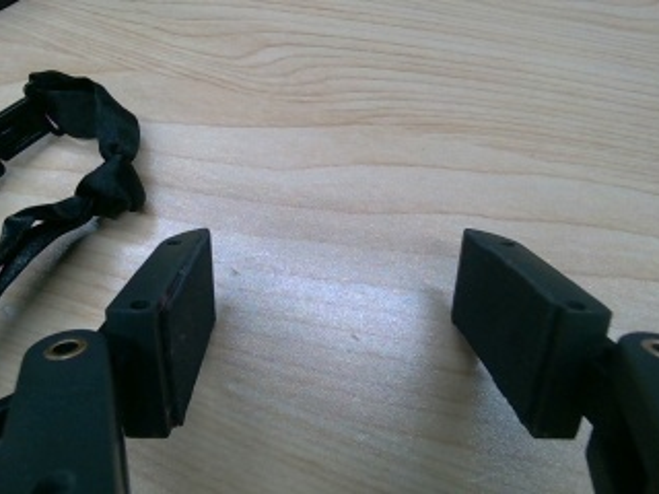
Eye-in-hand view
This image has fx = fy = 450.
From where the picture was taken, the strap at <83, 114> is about 0.124 m away.
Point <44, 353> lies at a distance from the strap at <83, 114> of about 0.090 m.
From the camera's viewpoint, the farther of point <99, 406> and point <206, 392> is point <206, 392>.
